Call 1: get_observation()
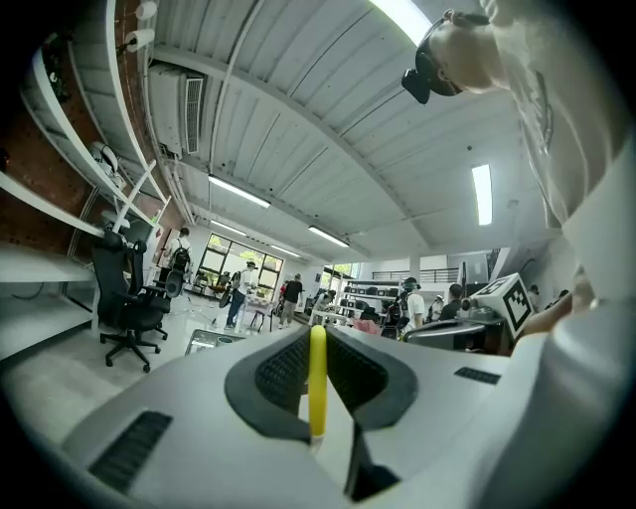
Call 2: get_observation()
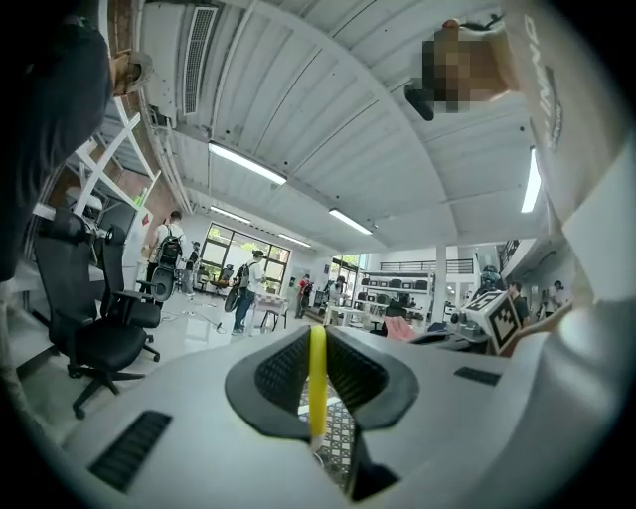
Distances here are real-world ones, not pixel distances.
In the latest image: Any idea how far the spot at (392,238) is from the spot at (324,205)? about 232 centimeters
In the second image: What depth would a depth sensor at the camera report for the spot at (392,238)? about 399 centimeters
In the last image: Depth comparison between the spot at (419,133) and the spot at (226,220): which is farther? the spot at (226,220)
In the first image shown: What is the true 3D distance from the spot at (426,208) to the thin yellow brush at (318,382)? about 308 centimeters
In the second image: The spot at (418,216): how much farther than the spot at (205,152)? about 60 centimeters
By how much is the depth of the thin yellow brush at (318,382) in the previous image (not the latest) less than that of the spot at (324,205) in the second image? 284 centimeters
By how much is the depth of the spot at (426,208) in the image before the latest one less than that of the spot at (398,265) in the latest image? 268 centimeters
